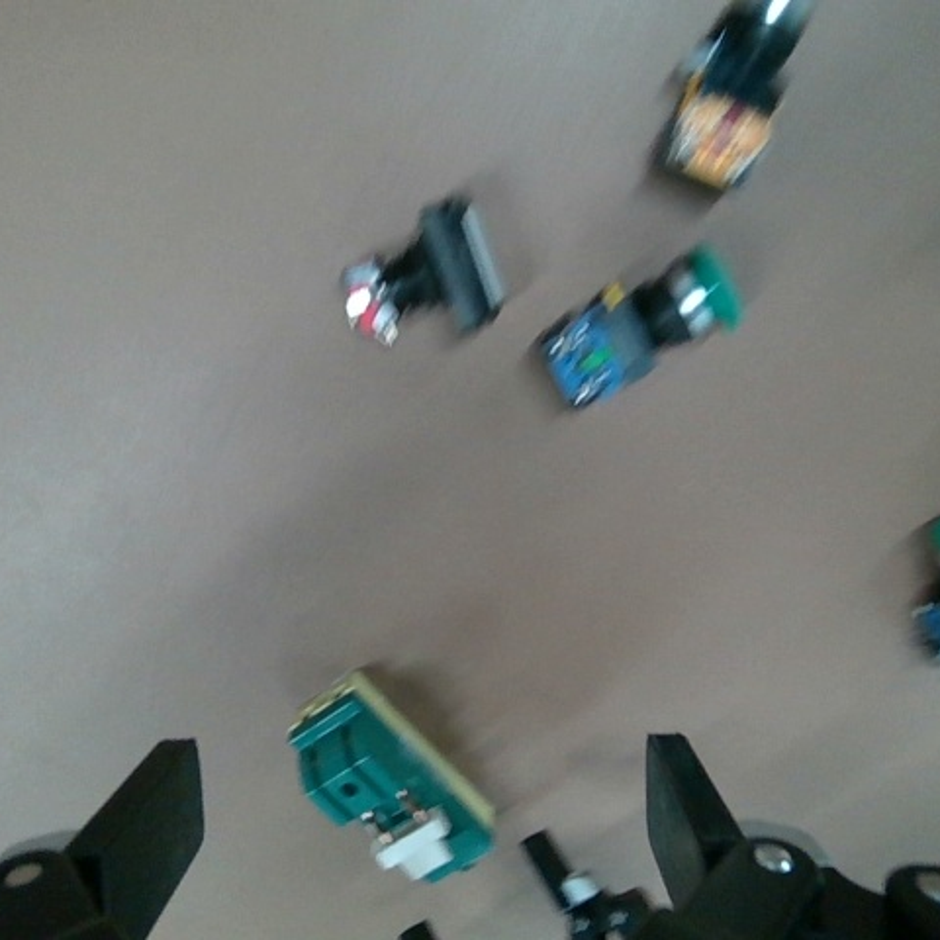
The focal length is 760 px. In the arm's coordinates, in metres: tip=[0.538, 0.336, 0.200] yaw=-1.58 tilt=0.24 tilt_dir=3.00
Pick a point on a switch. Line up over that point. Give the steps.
Switch: at (392, 776)
Going straight down, the gripper lands at: (460, 451)
Error right in the image ≈ -0.034 m
Error up in the image ≈ -0.152 m
Image right, in the arm's axes = (cos(yaw), sin(yaw)) = (cos(-1.58), sin(-1.58)) = (-0.009, -1.000)
Image up, in the arm's axes = (-sin(yaw), cos(yaw)) = (1.000, -0.009)
Move = error right × image right + error up × image up = -0.034 × (-0.009, -1.000) + (-0.152) × (1.000, -0.009) = (-0.152, 0.035) m
Target = tip + move = (0.538, 0.336) + (-0.152, 0.035) = (0.386, 0.371) m
Length of the move = √((-0.152)² + 0.035²) = 0.156 m
Lined up to begin with (within 0.02 m)? 0.156 ≥ 0.02, so no
